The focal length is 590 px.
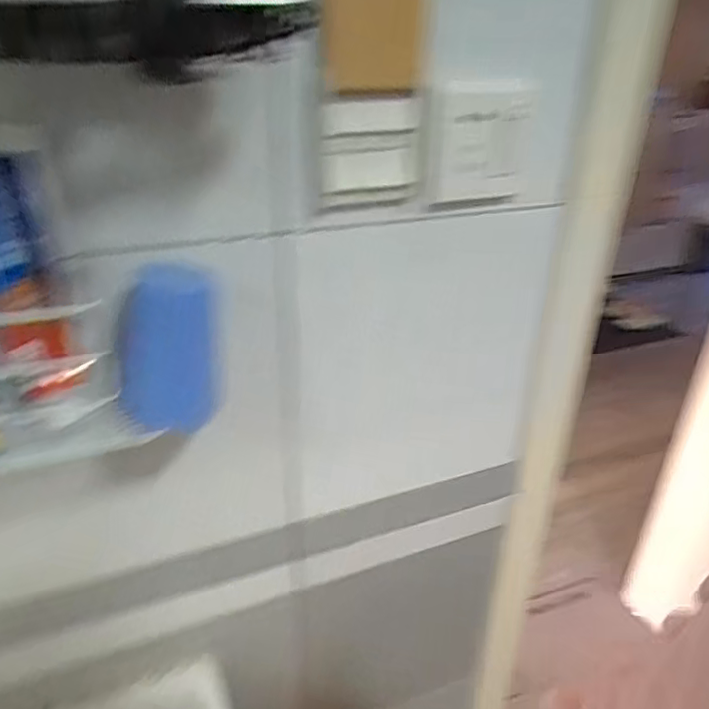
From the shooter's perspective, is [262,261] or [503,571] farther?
[503,571]

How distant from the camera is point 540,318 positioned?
2.061ft

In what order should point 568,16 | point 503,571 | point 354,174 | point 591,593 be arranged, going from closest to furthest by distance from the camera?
point 354,174 → point 568,16 → point 503,571 → point 591,593

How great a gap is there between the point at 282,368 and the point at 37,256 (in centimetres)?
21.8

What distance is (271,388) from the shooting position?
0.525 m

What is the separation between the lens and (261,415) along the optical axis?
0.531m

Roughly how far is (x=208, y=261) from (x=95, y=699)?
450 mm

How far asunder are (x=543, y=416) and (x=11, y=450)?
52.5 centimetres

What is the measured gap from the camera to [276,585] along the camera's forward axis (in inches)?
24.59

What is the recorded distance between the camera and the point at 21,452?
1.243 feet

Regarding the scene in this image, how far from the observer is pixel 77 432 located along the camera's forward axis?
39.3cm

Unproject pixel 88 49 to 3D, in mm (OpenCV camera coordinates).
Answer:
(-126, -144, 279)

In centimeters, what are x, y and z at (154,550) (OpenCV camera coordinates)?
(-18.4, 18.0, 54.2)

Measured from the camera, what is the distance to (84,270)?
38.9 cm

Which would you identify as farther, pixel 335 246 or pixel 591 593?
pixel 591 593

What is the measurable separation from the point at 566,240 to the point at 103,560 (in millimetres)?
528

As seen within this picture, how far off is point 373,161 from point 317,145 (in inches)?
1.80

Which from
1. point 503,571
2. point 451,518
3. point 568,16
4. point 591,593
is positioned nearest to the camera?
point 568,16

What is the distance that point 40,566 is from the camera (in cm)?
50.7

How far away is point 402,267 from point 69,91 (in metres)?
0.306

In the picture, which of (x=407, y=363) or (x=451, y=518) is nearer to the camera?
(x=407, y=363)

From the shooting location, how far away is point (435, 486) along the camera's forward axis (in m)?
0.651

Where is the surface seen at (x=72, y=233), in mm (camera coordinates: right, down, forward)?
(-180, -77, 375)
